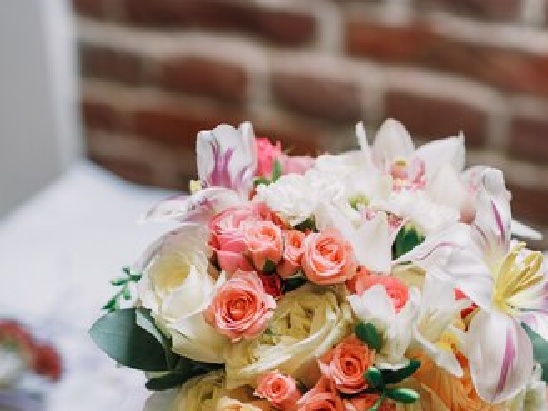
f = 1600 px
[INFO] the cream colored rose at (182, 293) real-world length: 0.066 m.
